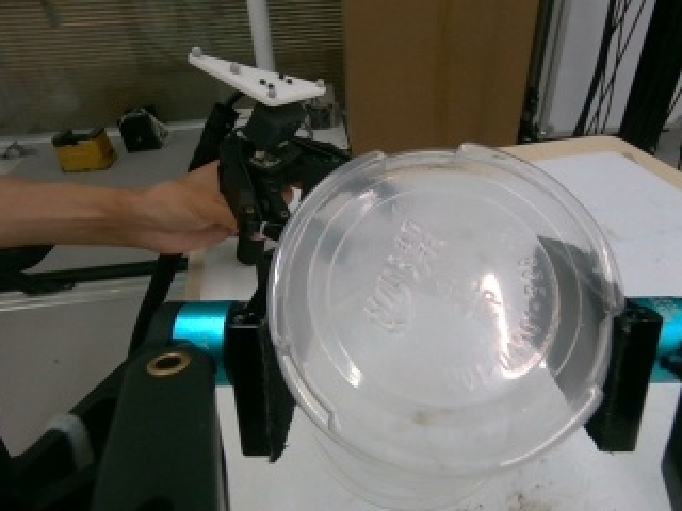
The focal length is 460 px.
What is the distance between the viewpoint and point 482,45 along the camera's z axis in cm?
168.4

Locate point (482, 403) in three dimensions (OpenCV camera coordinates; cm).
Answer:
(2.4, 2.5, 7.6)

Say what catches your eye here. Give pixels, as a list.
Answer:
- clear cup (444, 328)

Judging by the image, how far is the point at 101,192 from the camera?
0.37 metres

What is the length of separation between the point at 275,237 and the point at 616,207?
0.36m

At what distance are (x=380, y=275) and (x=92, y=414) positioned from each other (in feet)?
0.16

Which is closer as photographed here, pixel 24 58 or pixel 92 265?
pixel 92 265

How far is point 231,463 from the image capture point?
268mm

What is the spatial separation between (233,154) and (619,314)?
0.972 ft

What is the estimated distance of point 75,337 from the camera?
1308 mm

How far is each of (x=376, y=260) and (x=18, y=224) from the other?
37.8cm

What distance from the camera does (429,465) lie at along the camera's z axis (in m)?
0.07

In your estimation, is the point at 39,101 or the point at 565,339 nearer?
the point at 565,339

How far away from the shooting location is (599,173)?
0.52 metres

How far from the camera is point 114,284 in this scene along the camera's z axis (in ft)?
4.85

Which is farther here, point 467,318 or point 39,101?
point 39,101

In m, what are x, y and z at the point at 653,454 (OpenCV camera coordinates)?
(0.173, 0.111, 0.244)

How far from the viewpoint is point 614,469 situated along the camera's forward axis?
240mm
